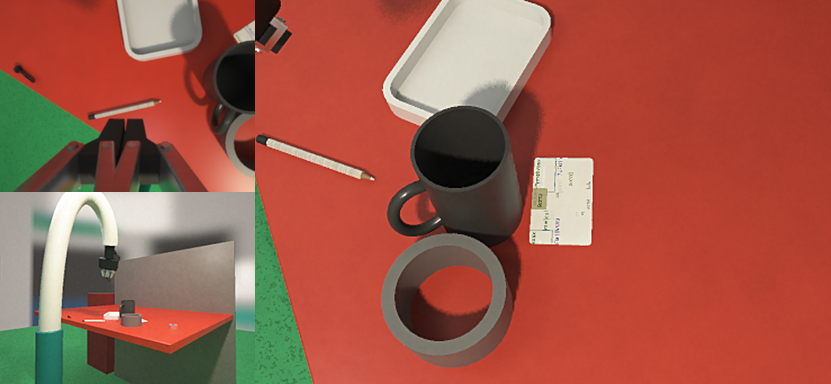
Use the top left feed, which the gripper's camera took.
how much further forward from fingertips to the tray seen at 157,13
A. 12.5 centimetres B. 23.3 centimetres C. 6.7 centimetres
B

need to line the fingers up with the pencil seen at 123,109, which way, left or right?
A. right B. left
B

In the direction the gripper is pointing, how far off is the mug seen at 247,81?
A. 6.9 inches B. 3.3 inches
A

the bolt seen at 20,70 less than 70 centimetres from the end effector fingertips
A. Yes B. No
A

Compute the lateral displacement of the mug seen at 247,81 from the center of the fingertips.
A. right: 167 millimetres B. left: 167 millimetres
A

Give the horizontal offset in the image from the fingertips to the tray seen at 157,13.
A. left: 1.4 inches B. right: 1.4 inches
B

